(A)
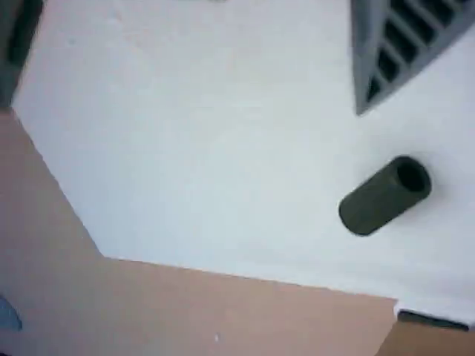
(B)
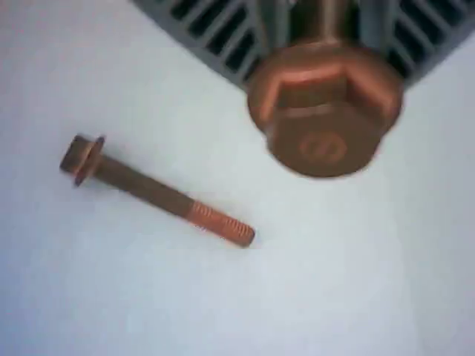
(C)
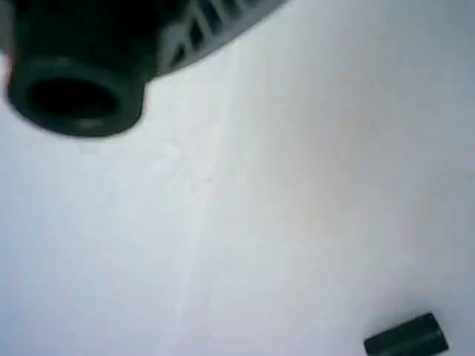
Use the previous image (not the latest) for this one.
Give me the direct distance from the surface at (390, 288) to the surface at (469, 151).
11.8 cm.

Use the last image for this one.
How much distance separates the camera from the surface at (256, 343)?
26.7 cm.

